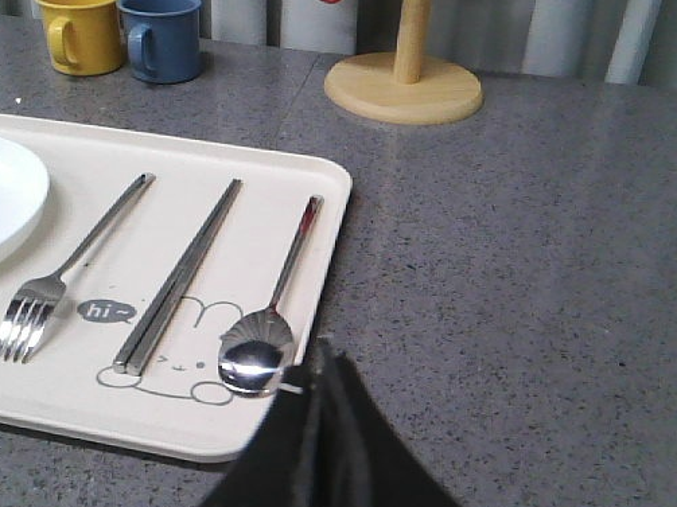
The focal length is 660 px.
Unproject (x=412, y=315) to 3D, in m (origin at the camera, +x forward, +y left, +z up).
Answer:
(0.377, -0.042, -0.035)

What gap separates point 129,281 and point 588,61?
52.9cm

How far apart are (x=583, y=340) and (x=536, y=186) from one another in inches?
6.51

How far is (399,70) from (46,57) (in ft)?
1.14

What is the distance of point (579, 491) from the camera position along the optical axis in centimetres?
29.4

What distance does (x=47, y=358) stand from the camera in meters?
0.33

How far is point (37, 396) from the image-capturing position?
31.0 centimetres

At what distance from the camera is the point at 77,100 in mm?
571

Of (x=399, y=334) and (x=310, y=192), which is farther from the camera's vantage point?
(x=310, y=192)

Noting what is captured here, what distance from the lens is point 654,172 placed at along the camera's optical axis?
532 millimetres

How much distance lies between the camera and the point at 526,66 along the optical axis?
69.1 cm

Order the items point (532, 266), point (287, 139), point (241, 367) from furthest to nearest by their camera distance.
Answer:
point (287, 139) → point (532, 266) → point (241, 367)

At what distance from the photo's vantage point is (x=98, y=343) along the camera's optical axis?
340 mm

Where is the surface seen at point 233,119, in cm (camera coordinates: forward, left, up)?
(56.2, 9.0, 11.6)

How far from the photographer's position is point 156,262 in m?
0.40

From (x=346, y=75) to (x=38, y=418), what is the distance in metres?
0.43

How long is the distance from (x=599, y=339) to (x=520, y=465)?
105 mm

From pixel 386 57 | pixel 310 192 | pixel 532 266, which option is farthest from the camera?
pixel 386 57

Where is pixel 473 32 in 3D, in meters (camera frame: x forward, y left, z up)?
(0.695, -0.140, 0.231)

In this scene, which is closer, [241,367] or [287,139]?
[241,367]

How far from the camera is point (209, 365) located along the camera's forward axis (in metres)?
0.33

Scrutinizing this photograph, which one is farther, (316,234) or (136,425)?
(316,234)

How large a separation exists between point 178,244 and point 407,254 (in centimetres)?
14.5
